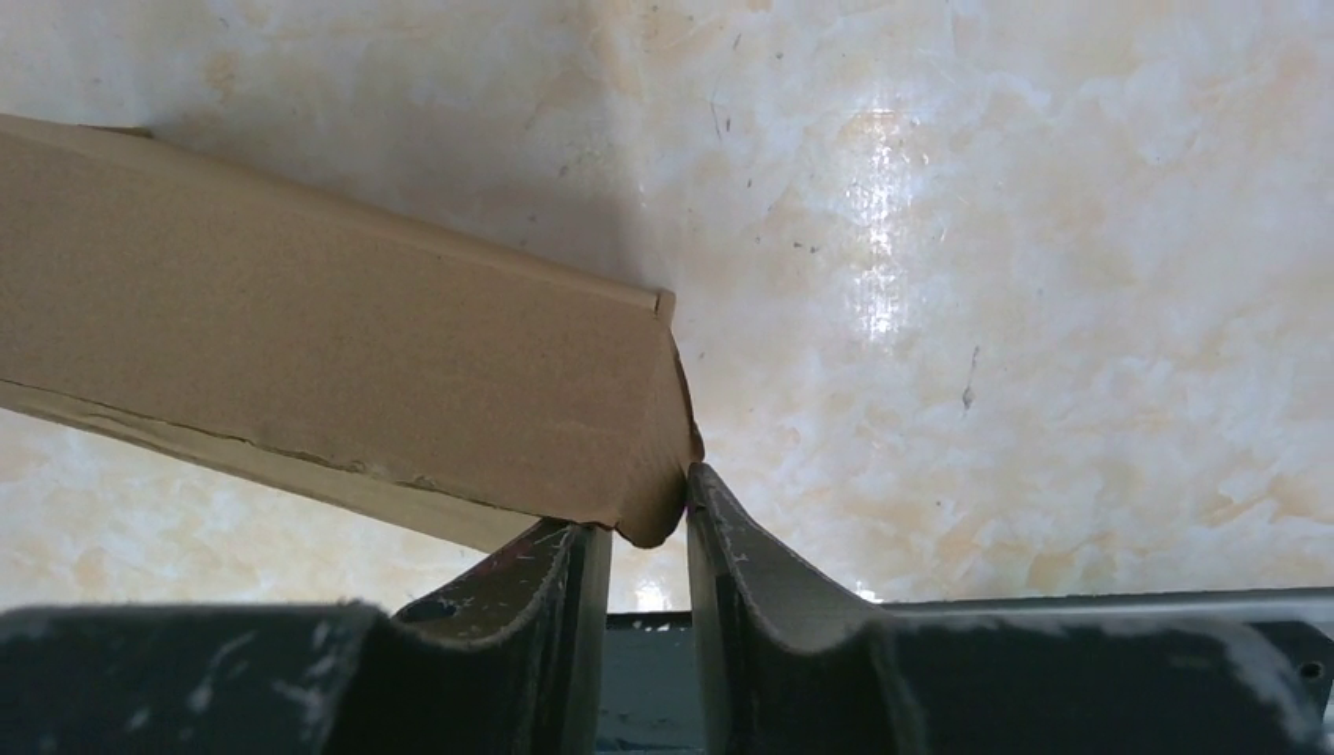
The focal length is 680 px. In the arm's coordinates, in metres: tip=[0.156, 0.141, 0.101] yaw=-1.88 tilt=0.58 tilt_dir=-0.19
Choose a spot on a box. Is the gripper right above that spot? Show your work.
Box: at (257, 326)
Where the gripper would land: (649, 475)
Error right in the picture ≈ -0.082 m
Error up in the picture ≈ 0.033 m
Picture right, in the arm's axes = (cos(yaw), sin(yaw)) = (cos(-1.88), sin(-1.88)) = (-0.304, -0.953)
Picture up, in the arm's axes = (-sin(yaw), cos(yaw)) = (0.953, -0.304)
Move = error right × picture right + error up × picture up = -0.082 × (-0.304, -0.953) + 0.033 × (0.953, -0.304) = (0.056, 0.068) m
New position = tip + move = (0.156, 0.141) + (0.056, 0.068) = (0.212, 0.209) m
Distance to move = √(0.056² + 0.068²) = 0.088 m
Lined up (within 0.02 m)? 0.088 ≥ 0.02, so no
